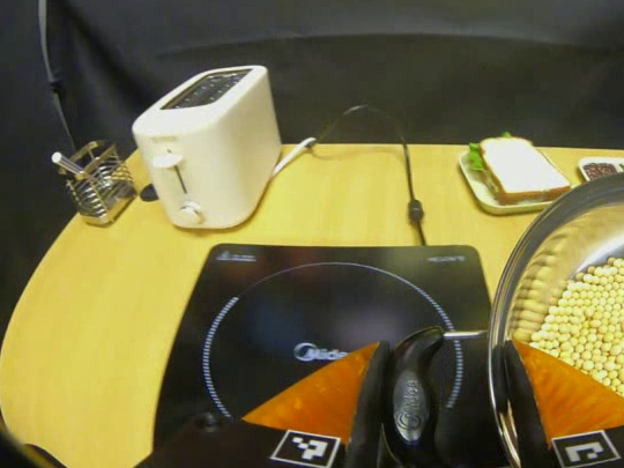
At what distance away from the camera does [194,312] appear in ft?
1.027

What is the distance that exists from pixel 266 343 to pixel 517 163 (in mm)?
406

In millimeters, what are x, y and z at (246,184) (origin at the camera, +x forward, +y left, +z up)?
(450, 83, 65)

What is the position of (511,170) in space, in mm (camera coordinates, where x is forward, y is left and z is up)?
(423, -257, 93)

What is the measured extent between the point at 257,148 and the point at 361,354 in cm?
39.3

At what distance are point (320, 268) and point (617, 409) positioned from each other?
10.89 inches

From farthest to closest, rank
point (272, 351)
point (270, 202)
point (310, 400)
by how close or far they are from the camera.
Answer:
point (270, 202)
point (272, 351)
point (310, 400)

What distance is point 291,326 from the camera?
11.39 inches

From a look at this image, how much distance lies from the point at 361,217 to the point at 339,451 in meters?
0.387

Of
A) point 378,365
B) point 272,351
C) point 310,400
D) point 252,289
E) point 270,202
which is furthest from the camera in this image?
point 270,202

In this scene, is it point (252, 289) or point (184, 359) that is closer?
point (184, 359)

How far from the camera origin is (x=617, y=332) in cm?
16.4

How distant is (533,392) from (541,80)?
642 millimetres

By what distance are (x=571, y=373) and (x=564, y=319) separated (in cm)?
10.8

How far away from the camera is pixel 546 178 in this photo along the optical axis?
0.403 meters

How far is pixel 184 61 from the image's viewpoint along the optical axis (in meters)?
0.595

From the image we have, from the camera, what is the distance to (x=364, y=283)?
313 mm

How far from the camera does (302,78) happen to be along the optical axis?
0.595 meters

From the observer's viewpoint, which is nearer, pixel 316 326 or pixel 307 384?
pixel 307 384

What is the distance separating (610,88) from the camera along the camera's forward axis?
0.473 metres

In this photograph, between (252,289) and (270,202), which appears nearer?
(252,289)

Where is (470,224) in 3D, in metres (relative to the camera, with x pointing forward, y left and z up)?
(0.407, -0.186, 0.011)

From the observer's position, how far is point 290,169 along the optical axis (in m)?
0.559
